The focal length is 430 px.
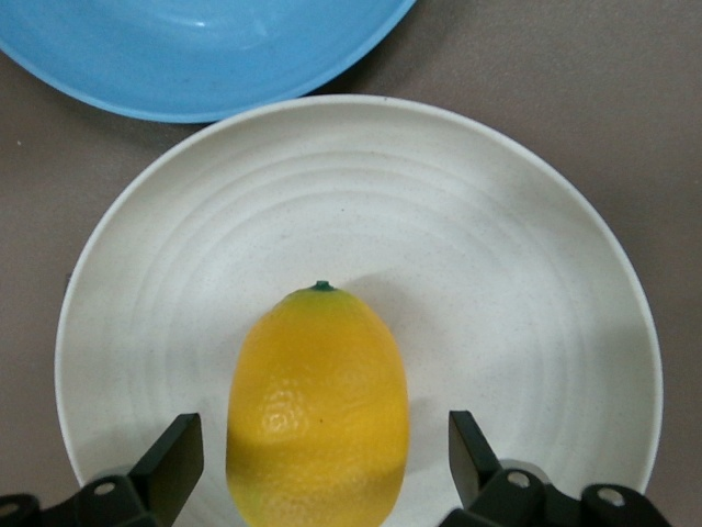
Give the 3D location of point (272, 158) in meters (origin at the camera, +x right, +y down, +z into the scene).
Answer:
(-0.029, -0.038, 0.152)

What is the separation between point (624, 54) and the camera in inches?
6.14

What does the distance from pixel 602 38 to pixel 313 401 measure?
164 mm

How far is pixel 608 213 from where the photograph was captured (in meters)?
0.164

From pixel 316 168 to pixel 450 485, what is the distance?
144 mm

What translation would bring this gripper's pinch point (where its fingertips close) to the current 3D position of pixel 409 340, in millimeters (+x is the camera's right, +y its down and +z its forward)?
(34, -29, 11)

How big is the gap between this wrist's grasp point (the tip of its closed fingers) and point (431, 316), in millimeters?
58

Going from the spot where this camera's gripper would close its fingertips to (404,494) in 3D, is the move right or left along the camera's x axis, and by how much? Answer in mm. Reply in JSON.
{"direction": "right", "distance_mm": 33}

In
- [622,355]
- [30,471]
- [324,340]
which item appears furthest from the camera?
[30,471]

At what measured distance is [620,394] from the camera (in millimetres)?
152

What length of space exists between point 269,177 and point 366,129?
0.132ft

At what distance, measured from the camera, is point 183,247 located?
0.534ft

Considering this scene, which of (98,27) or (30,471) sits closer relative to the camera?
(98,27)

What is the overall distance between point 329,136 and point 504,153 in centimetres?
5.9

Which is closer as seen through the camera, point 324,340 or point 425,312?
point 324,340

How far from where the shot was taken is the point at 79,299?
0.147 meters

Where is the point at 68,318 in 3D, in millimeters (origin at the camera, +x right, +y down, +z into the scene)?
(-99, 19, 146)

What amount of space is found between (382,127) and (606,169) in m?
0.090

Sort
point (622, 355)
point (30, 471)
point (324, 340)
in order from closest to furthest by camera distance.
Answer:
1. point (324, 340)
2. point (622, 355)
3. point (30, 471)

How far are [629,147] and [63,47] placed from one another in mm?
214

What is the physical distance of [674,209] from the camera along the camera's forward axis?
0.163m

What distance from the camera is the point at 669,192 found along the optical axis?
16.2 cm

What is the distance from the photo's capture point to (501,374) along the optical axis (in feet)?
0.563

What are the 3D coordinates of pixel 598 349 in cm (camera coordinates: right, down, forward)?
(8.9, 3.1, 15.4)

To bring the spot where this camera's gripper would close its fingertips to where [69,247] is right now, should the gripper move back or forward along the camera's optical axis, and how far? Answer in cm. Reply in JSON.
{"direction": "forward", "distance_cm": 2.5}

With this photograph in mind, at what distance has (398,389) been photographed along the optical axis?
0.136m

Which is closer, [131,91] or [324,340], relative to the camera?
[324,340]
